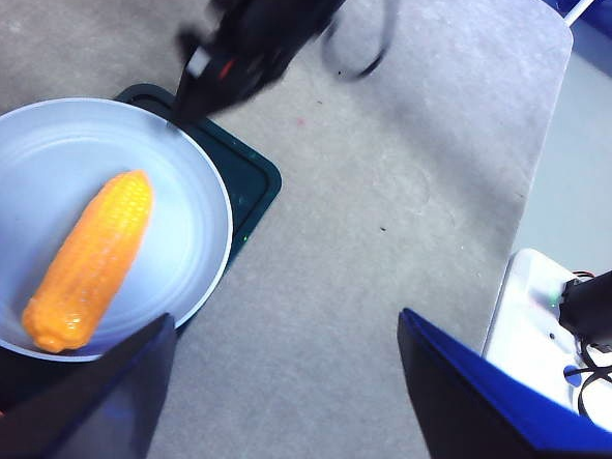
The forward distance from the fingertips along the gripper's pointing direction to the corn near column 84, row 278 is 0.163 meters.
The left/right displacement of the corn near column 84, row 278 relative to the tool tip is 0.131 meters left.
